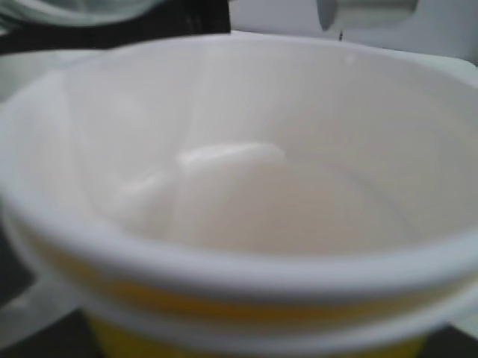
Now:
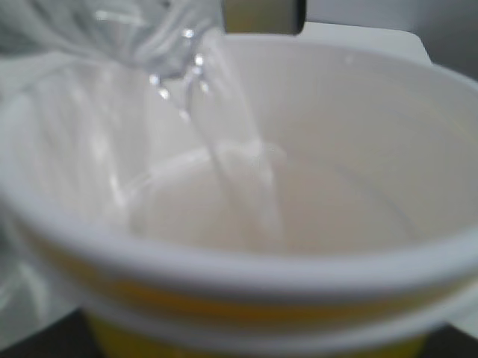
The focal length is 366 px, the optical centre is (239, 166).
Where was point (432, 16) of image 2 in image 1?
out of view
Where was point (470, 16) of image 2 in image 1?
out of view
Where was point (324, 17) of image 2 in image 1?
[376, 41]
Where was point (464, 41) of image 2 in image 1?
out of view
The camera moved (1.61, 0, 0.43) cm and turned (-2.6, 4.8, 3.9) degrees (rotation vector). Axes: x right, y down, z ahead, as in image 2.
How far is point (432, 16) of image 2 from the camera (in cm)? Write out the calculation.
Match in image 1: out of view, so can't triangulate
Estimated depth ≈ 49.2 cm
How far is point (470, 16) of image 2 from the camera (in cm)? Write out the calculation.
Match in image 1: out of view, so can't triangulate
Estimated depth ≈ 48.8 cm
